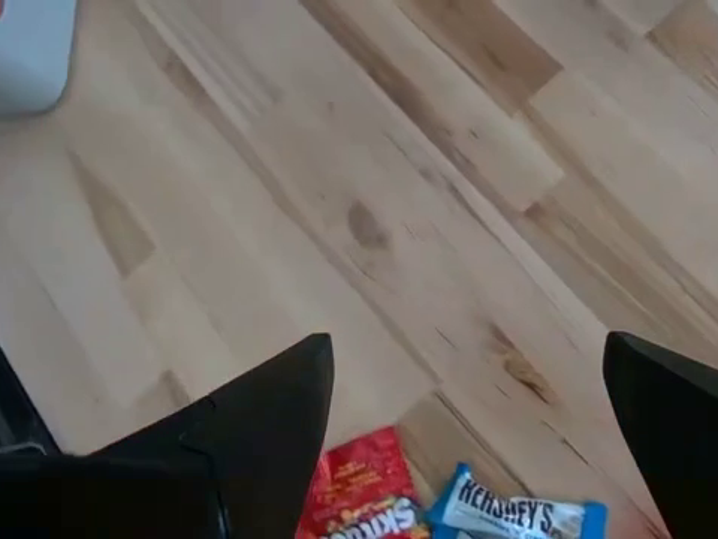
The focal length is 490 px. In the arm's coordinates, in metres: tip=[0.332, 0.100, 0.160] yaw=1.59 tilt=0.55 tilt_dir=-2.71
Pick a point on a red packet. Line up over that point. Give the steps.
Red packet: pixel (368, 502)
Where the gripper would land: (521, 345)
Error right in the image ≈ -0.085 m
Error up in the image ≈ -0.088 m
Image right, in the arm's axes = (cos(yaw), sin(yaw)) = (cos(1.59), sin(1.59)) = (-0.019, 1.000)
Image up, in the arm's axes = (-sin(yaw), cos(yaw)) = (-1.000, -0.019)
Move = error right * image right + error up * image up = -0.085 * (-0.019, 1.000) + (-0.088) * (-1.000, -0.019) = (0.090, -0.083) m
Target = tip + move = (0.332, 0.100) + (0.090, -0.083) = (0.422, 0.017) m
Distance to move = sqrt(0.090^2 + (-0.083)^2) = 0.122 m
Lined up before moving (within 0.02 m)? 0.122 >= 0.02, so no
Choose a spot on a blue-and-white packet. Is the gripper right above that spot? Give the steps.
Blue-and-white packet: pixel (518, 515)
Where the gripper would land: (521, 345)
Error right in the image ≈ -0.003 m
Error up in the image ≈ -0.087 m
Image right, in the arm's axes = (cos(yaw), sin(yaw)) = (cos(1.59), sin(1.59)) = (-0.019, 1.000)
Image up, in the arm's axes = (-sin(yaw), cos(yaw)) = (-1.000, -0.019)
Move = error right * image right + error up * image up = -0.003 * (-0.019, 1.000) + (-0.087) * (-1.000, -0.019) = (0.087, -0.001) m
Target = tip + move = (0.332, 0.100) + (0.087, -0.001) = (0.419, 0.099) m
Distance to move = sqrt(0.087^2 + (-0.001)^2) = 0.087 m
Lined up (within 0.02 m)? 0.087 >= 0.02, so no
